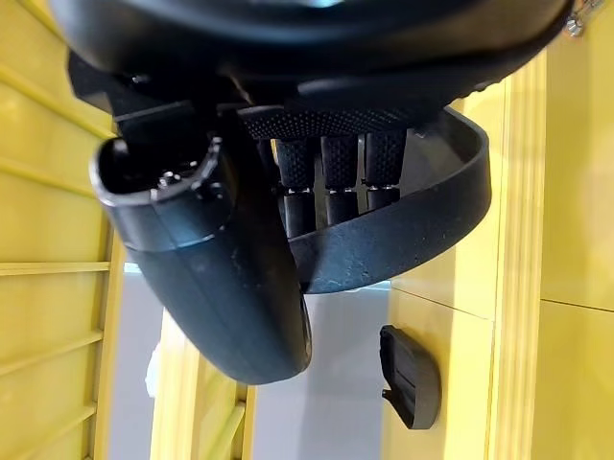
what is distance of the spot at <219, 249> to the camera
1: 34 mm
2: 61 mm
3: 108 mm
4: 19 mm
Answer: 2: 61 mm
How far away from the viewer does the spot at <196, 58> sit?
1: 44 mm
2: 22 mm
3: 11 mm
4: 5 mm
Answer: 1: 44 mm
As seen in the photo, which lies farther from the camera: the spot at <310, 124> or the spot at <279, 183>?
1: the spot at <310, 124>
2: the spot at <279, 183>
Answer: 2: the spot at <279, 183>
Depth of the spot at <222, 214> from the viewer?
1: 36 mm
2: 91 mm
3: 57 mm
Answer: 3: 57 mm
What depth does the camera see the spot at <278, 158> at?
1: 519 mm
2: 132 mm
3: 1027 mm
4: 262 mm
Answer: 2: 132 mm
